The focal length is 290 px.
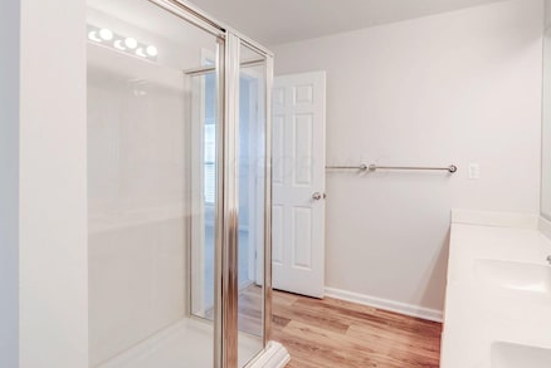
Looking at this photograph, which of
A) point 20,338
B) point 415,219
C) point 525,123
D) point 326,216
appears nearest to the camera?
point 20,338

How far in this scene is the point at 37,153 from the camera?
24.8 inches

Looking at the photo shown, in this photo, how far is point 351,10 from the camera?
196cm

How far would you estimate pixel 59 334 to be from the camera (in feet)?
2.33

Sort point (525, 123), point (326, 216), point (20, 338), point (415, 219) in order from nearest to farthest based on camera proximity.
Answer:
point (20, 338) → point (525, 123) → point (415, 219) → point (326, 216)

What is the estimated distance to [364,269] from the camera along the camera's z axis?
94.0 inches

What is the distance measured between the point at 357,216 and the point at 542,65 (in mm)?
1622

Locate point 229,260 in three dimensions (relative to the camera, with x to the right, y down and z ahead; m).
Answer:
(-0.22, 0.39, 1.58)

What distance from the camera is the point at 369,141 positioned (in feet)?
7.50

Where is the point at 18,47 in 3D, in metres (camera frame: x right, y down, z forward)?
(-0.47, -0.26, 0.60)

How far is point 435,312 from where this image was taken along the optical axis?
2.11 metres

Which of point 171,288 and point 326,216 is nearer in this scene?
point 171,288

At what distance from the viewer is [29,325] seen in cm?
66

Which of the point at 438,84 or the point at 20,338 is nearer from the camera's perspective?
the point at 20,338

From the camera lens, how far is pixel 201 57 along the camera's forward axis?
185 centimetres

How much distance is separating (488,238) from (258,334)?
147 cm

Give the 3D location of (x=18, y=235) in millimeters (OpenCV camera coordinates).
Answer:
(-478, 93, 628)

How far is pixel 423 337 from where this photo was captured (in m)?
1.93

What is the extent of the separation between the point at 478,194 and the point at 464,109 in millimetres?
601

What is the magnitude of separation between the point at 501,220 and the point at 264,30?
2285 mm

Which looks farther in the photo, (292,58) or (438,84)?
(292,58)

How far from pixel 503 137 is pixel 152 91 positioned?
2.28 meters

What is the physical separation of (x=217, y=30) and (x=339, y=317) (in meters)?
2.08
